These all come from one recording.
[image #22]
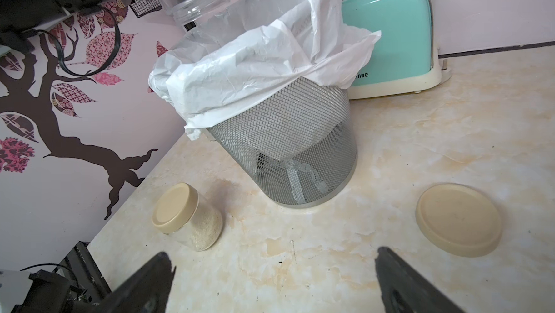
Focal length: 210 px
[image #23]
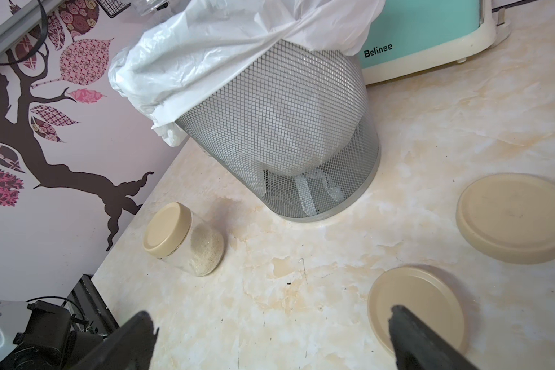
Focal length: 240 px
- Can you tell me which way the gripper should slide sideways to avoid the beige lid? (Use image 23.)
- left
